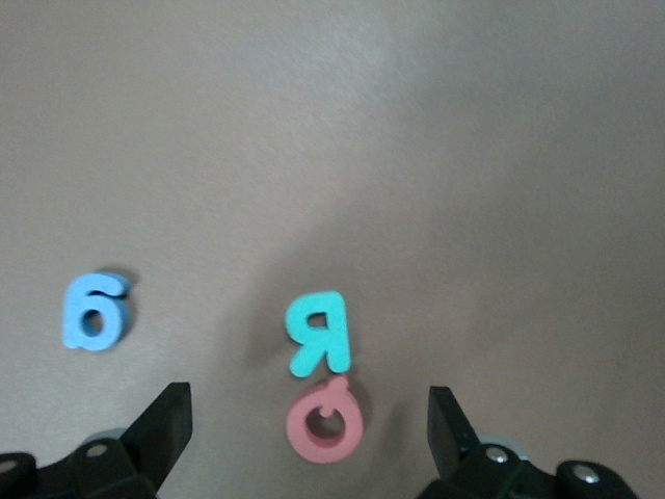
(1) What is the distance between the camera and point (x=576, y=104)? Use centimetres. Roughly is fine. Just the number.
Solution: 18
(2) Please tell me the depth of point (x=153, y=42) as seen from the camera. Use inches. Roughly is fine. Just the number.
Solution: 7
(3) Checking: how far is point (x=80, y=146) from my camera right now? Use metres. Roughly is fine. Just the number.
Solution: 0.17
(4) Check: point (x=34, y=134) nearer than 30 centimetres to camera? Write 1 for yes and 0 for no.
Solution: 1
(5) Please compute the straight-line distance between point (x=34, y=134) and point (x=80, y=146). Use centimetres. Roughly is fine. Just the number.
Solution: 2
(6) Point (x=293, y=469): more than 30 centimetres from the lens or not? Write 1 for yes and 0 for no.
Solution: 0
